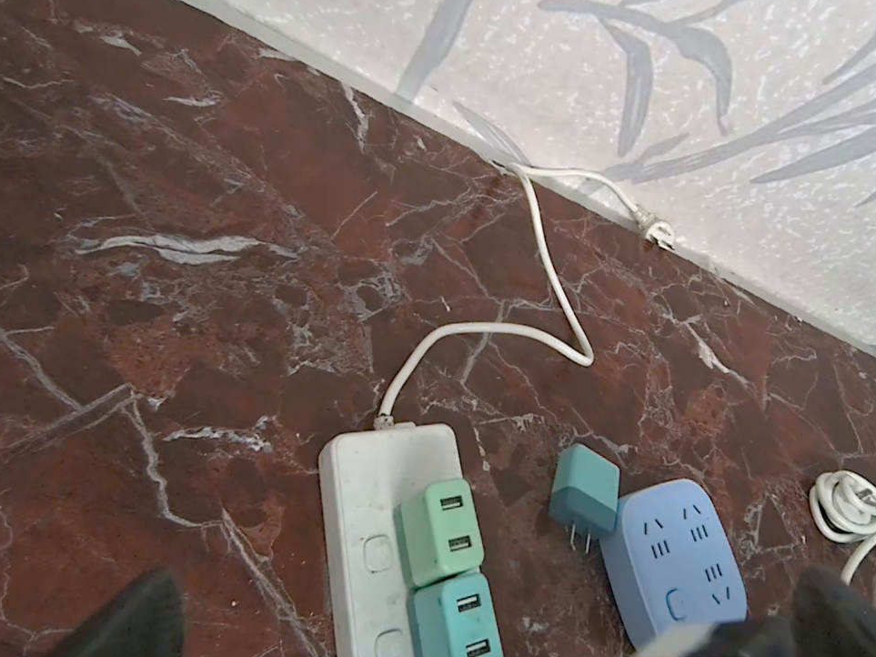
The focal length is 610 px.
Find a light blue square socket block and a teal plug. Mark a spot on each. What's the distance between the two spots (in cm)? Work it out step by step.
Light blue square socket block: at (668, 551), depth ≈ 42.3 cm
Teal plug: at (583, 491), depth ≈ 41.5 cm
Offset across the image ≈ 7.3 cm
Depth offset = 42.3 − 41.5 = 0.8 cm
Distance = √(offset across the image² + depth offset²) = √(7.3² + 0.8²) = 7.3 cm
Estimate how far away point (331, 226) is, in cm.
44.1
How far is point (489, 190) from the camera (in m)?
0.544
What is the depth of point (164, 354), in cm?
34.4
